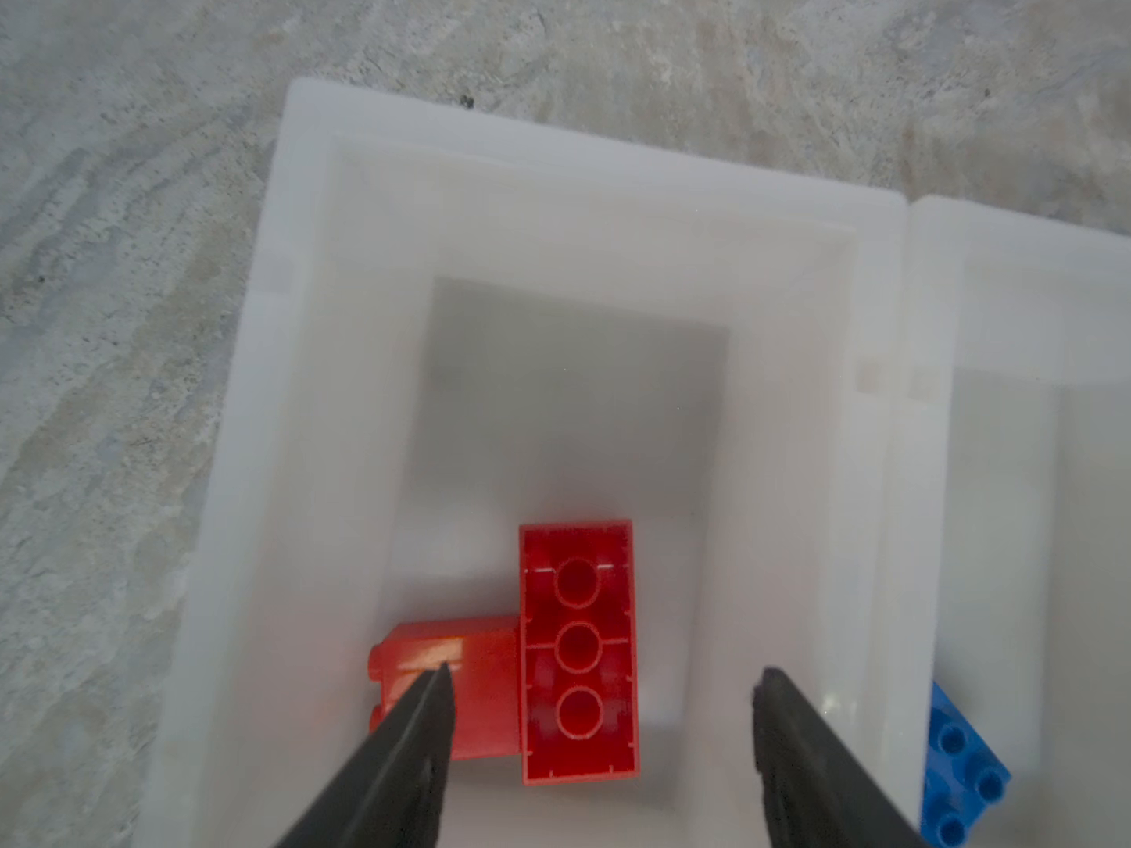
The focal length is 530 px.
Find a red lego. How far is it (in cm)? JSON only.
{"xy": [580, 718], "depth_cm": 14.3}
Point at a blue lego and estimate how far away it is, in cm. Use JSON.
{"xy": [966, 783], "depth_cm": 14.8}
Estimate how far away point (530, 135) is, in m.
0.099
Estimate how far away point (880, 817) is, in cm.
6.2
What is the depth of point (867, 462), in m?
0.097
